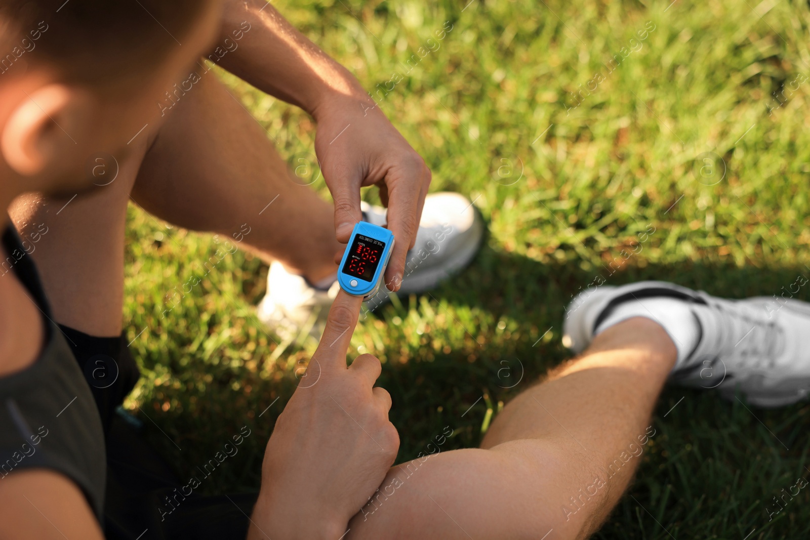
Query: How distant is the white sneaker at column 421, row 266 from pixel column 245, row 333, in inches?
Result: 8.3 inches
Query: How distant is pixel column 666, row 358 from pixel column 429, row 27, in inches?
Result: 23.1 inches
Query: From where this photo was taken, how far away is the white sneaker at column 421, row 266, in inches?
Result: 36.1 inches
Query: For this image, determine the depth of pixel column 245, row 333. I need it in inches.
Result: 36.1 inches
Query: From where this photo was taken, how far away is pixel column 429, row 27, in inches?
Result: 43.8 inches
Query: For pixel column 666, row 358 and pixel column 475, row 123, whose distance to the camera is larger?
Result: pixel column 475, row 123
